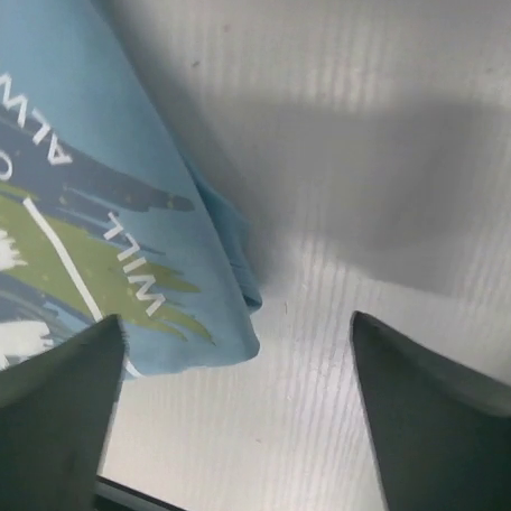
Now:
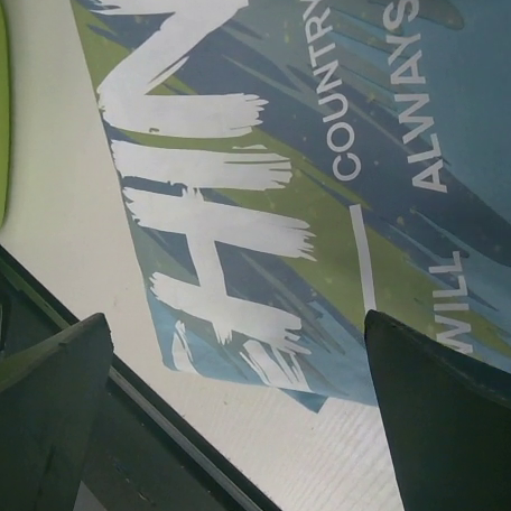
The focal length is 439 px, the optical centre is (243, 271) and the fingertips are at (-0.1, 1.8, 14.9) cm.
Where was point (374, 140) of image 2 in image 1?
[4, 132]
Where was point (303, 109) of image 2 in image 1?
out of view
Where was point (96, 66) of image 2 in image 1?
out of view
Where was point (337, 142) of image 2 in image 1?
out of view
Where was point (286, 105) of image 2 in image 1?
out of view
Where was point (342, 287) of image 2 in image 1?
[57, 280]
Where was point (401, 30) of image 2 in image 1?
out of view
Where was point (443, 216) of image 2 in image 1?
[84, 184]
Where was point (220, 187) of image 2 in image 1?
out of view
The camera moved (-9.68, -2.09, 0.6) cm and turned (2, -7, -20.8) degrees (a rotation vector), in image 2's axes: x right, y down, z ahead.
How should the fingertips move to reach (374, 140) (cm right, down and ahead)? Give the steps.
Match in image 1: (4, 132)
Lens distortion: small
Corrected for the turn = (4, 132) rotated by (-2, 7, 20.8) degrees = (128, 93)
Shift in x = 128 − 374 = -246 px
Pixels from centre = 128 − 243 = -115 px
Depth = (focal length × move right − pixels from centre × move ahead) ÷ shift = (439 × (-9.68) − (-115) × 0.6) ÷ (-246) = (-4249.52 − (-69)) ÷ (-246) = -4180.52 ÷ (-246) = 17.0 cm
Right of the camera = (x − centre x) × depth ÷ focal length = (374 − 243) × 17.0 ÷ 439 = 5.1 cm
Down from the camera = (y − centre y) × depth ÷ focal length = (140 − 271) × 17.0 ÷ 439 = -5.1 cm
Offset = (right, down, depth) − fingertips = (5.1, -5.1, 17.0) − (-0.1, 1.8, 14.9) = (5.2, -6.9, 2.1) cm
Would the fingertips close on that exact spot? no
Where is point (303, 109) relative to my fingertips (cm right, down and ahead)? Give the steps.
Match in image 1: out of view, so can't triangulate
Depth by eye ≈ 18.2 cm
Right of the camera = (x − centre x) × depth ÷ focal length = (303 − 243) × 18.2 ÷ 439 = 2.5 cm
Down from the camera = (y − centre y) × depth ÷ focal length = (109 − 271) × 18.2 ÷ 439 = -6.7 cm
Offset = (right, down, depth) − fingertips = (2.5, -6.7, 18.2) − (-0.1, 1.8, 14.9) = (2.6, -8.5, 3.3) cm
Would the fingertips close on that exact spot? no
